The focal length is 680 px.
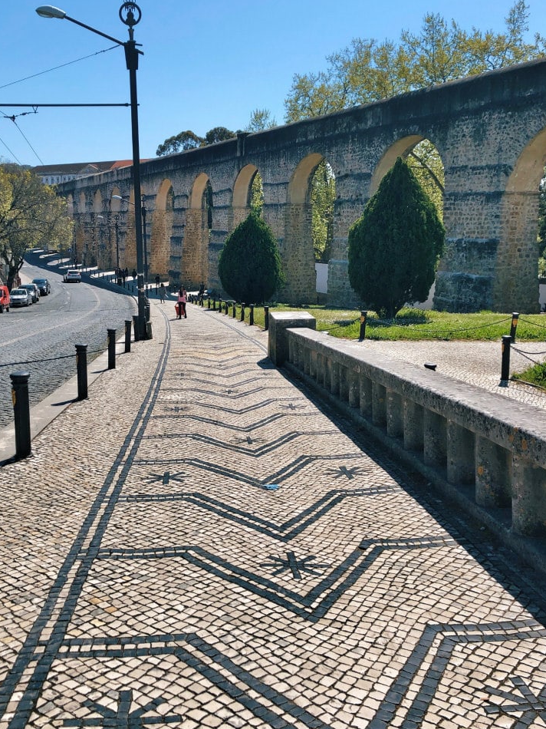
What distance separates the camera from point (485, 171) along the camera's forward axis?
22.7 metres

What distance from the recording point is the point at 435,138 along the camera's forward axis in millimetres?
24663

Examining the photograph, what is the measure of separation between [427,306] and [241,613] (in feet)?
89.3

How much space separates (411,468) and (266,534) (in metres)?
1.93

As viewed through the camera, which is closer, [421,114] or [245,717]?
[245,717]

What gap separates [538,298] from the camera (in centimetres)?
2348

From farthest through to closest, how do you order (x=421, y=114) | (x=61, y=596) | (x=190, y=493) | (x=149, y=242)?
(x=149, y=242), (x=421, y=114), (x=190, y=493), (x=61, y=596)

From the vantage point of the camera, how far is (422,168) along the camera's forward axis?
128 feet

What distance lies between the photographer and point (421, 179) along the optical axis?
131 ft

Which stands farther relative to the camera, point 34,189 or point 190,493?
point 34,189

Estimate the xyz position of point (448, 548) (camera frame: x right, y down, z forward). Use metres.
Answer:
(1.11, 1.16, 4.28)

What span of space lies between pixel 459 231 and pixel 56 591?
2233 cm

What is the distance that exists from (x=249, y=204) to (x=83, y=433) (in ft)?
117

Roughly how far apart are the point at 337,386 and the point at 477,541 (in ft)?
15.1

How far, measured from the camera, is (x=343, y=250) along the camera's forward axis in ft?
101

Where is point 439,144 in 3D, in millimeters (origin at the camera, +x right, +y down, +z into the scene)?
(5972, -7907, 24477)

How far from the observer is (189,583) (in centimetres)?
373

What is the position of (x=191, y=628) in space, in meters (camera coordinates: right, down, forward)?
(-0.39, 1.27, 3.25)

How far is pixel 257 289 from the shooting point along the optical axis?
1100 inches

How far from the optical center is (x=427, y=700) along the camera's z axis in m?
2.70

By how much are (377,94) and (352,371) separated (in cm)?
3821

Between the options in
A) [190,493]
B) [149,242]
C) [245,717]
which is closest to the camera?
[245,717]

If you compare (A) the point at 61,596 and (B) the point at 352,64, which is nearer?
(A) the point at 61,596
